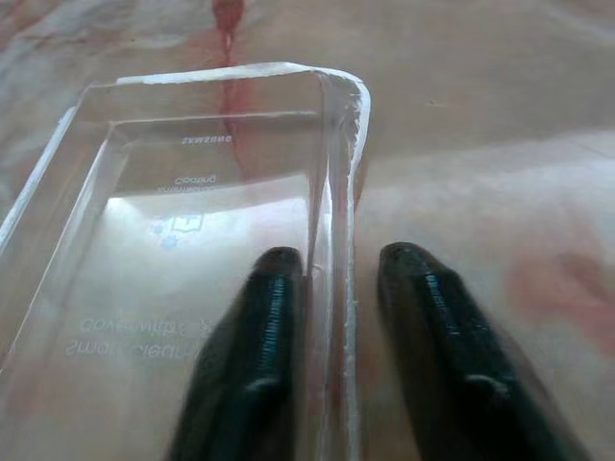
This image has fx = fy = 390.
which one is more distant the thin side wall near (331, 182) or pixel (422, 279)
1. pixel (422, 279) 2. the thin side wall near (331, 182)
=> 2.
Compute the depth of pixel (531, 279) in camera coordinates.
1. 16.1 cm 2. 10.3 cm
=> 2.
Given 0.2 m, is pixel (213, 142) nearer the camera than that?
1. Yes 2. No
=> 1.
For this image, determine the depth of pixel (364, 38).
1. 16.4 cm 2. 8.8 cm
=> 1.
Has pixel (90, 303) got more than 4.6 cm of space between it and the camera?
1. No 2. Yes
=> 2.
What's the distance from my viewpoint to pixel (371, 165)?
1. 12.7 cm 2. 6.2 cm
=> 1.
